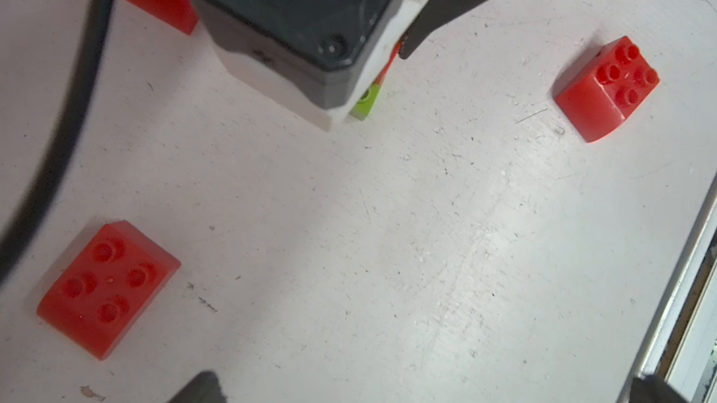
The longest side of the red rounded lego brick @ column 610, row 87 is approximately 5.1cm.
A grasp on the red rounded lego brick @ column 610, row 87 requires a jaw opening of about 3.4cm.
